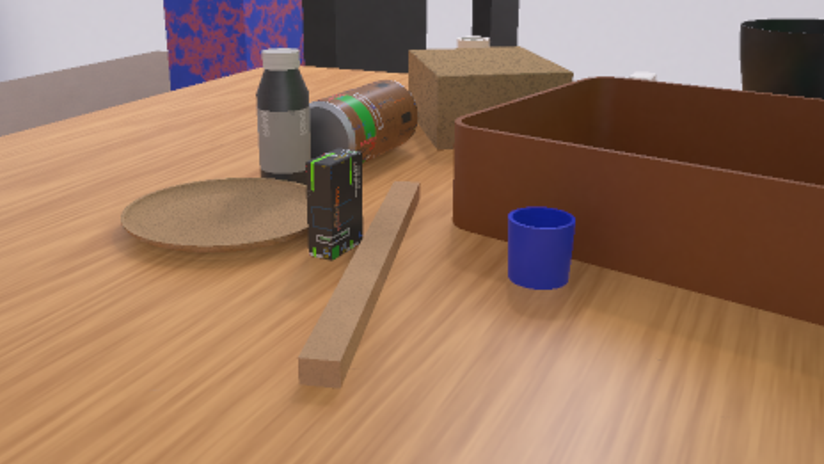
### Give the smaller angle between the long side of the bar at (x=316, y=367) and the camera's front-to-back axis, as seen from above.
roughly 8 degrees

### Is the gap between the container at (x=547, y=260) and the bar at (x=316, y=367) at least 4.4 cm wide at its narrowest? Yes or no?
yes

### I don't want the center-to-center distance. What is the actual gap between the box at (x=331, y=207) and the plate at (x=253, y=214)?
roughly 1.3 cm

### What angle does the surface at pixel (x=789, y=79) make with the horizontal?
roughly 80 degrees

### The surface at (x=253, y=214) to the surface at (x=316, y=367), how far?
roughly 24.5 cm

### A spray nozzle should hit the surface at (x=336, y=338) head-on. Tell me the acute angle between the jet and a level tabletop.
roughly 90 degrees

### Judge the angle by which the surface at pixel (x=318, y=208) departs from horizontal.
roughly 90 degrees

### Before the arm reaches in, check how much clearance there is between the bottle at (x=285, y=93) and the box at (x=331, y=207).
roughly 11.7 cm

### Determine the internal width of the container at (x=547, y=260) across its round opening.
roughly 3.5 cm

